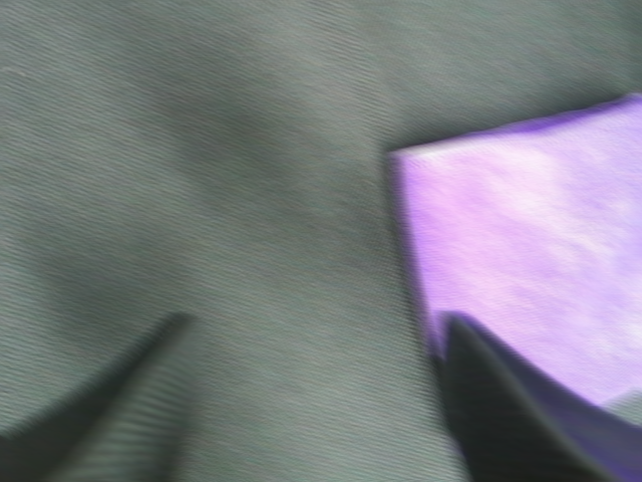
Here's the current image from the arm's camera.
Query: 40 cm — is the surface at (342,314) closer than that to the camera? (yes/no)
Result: yes
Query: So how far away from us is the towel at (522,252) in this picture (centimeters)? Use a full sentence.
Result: The z-distance from the camera to the towel at (522,252) is 23.0 cm.
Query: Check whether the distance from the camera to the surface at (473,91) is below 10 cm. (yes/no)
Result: no
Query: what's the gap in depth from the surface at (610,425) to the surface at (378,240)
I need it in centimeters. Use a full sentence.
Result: Measured from the camera, the surface at (378,240) sits behind the surface at (610,425) by 13.6 cm.
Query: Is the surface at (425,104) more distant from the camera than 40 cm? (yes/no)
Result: no
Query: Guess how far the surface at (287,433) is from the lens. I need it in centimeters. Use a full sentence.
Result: The surface at (287,433) lies at roughly 20.6 cm from the camera.
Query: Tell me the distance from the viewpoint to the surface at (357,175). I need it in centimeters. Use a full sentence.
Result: In this image, the depth of the surface at (357,175) is roughly 21.7 cm.
